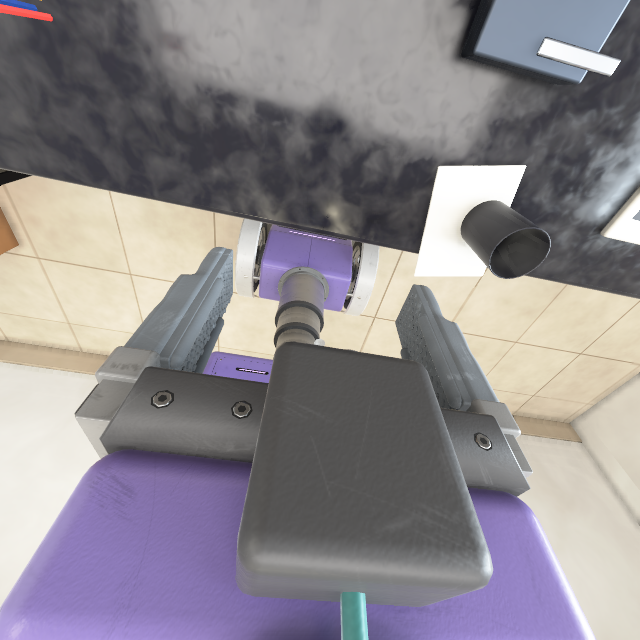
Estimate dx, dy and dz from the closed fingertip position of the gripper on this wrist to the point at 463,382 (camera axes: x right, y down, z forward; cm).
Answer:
(5.1, 4.0, -5.4)

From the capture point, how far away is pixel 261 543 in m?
0.032

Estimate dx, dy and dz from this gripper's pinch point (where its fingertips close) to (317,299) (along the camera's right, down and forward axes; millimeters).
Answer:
(-9, -52, 809)

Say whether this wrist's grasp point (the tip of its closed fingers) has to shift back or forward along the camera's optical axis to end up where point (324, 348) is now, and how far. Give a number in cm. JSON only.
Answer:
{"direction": "back", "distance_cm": 10.1}

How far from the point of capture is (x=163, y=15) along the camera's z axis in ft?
1.290

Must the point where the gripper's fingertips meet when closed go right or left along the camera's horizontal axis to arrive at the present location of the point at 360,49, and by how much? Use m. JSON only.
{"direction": "right", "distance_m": 0.057}

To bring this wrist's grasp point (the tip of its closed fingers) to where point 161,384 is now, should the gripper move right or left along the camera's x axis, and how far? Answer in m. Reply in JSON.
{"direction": "left", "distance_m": 0.038}

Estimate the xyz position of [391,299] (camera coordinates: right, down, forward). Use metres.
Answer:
(0.394, -0.113, 1.581)

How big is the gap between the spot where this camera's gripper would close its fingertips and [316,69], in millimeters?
443

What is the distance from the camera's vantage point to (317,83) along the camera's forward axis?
43.5cm

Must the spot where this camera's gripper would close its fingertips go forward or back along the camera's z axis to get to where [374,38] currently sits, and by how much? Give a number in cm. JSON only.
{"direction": "forward", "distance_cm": 24.5}

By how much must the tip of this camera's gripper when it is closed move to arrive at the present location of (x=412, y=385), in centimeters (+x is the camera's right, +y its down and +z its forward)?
(1.7, 2.9, -10.4)

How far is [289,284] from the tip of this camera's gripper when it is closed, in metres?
0.869

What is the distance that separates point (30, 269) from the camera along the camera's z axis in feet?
4.979

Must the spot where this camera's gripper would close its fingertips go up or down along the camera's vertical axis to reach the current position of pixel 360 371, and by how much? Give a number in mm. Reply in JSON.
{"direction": "down", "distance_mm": 27}

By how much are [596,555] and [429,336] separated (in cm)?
246.1

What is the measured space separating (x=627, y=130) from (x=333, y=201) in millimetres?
483

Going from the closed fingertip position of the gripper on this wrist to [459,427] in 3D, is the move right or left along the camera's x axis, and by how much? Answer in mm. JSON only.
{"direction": "right", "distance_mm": 36}

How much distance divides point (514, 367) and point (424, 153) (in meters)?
1.895

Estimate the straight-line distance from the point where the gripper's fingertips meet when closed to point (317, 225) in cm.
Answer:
45.0
